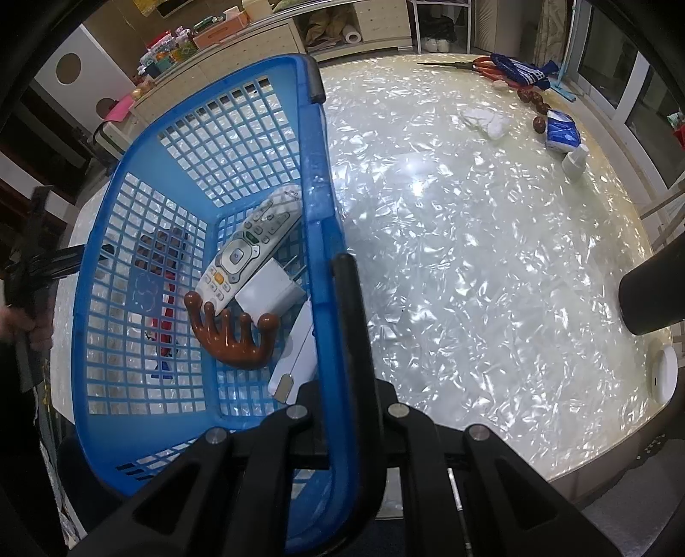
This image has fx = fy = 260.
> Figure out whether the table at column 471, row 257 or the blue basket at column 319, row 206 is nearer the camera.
The blue basket
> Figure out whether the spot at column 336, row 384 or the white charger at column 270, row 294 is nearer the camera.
The spot at column 336, row 384
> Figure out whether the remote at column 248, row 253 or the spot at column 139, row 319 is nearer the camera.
The spot at column 139, row 319
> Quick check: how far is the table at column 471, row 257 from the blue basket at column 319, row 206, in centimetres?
16.8 cm
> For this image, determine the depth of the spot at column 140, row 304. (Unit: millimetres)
156 mm
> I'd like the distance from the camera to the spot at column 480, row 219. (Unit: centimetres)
21.3 cm
